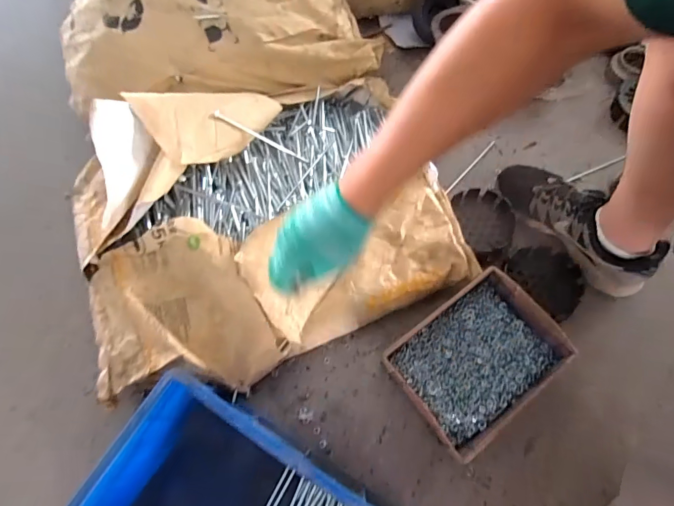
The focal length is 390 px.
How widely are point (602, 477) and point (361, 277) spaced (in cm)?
46.5

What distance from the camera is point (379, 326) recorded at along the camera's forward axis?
65.3 cm

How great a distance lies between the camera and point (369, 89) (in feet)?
2.58

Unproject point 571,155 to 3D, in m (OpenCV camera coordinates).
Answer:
(0.493, -0.206, 0.813)

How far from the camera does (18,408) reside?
2.085 feet

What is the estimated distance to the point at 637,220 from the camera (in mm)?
523

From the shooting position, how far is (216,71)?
69.0 cm

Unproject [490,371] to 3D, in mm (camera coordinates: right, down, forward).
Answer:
(237, 182, 595)

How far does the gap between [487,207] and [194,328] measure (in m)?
0.55

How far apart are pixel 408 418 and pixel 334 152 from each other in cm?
49.6

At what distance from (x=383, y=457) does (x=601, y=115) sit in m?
0.79

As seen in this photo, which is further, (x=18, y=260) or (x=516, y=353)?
(x=18, y=260)

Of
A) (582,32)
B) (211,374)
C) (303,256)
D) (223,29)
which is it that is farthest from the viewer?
(223,29)

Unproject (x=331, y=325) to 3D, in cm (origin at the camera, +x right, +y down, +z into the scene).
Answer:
(-0.8, 11.4, 61.3)

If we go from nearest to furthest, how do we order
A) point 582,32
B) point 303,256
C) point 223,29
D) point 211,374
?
point 582,32, point 303,256, point 211,374, point 223,29

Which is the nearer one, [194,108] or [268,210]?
[194,108]

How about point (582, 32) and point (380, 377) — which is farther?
point (380, 377)

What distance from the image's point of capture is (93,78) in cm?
70.3

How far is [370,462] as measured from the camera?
0.57 meters

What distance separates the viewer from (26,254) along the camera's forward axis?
0.72 metres

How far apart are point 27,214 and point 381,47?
0.76m

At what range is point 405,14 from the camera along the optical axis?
3.001 feet

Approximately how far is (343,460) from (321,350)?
166 mm
